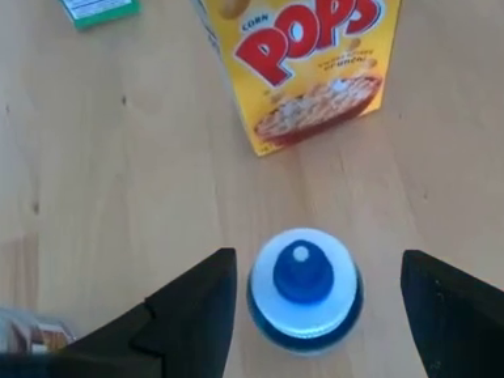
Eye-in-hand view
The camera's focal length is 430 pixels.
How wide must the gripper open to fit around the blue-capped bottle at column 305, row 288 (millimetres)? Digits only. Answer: 32
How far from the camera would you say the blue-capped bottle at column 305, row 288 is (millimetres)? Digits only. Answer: 104
